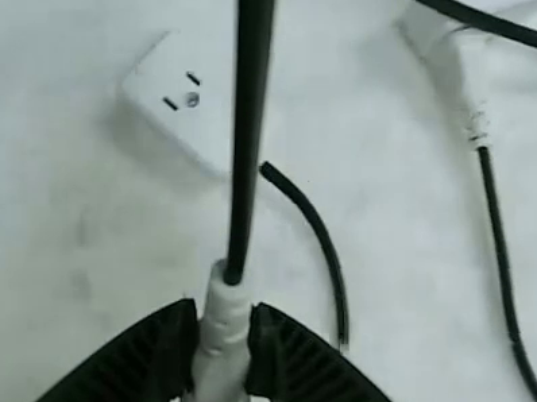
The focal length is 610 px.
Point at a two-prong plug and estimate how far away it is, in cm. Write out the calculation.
Position in the image: (213, 394)
Opposite edges: (193, 356), (250, 361)
Size in pixels = sqrt((250 - 193)**2 + (361 - 356)**2) = 57 px
True size ~ 1.2 cm
Distance = focal length * true size / size in pixels = 610 * 1.2 / 57 = 12.8 cm
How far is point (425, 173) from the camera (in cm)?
22.0
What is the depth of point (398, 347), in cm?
20.4
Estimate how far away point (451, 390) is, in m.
0.20
